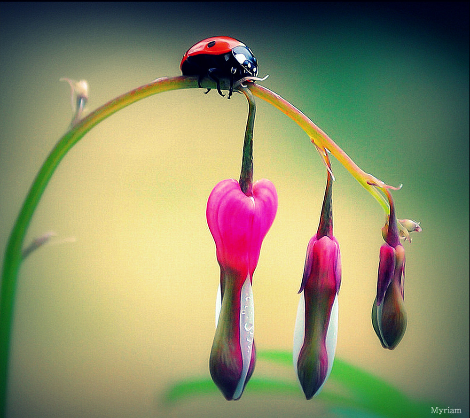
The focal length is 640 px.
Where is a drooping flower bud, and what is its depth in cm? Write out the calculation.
Pixel: (319, 305)
Edge pixels: (308, 398), (328, 171)
Apparent span = √((328 - 308)² + (398 - 171)²) = 228 px
Actual span ≈ 2.1 cm
Distance = focal length · actual span / apparent span = 640 · 2.1 / 228 = 5.9 cm
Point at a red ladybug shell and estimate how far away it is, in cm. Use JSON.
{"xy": [220, 61], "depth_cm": 6.3}
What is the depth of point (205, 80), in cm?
6.4
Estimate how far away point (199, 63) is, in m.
0.06
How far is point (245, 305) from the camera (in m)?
0.06
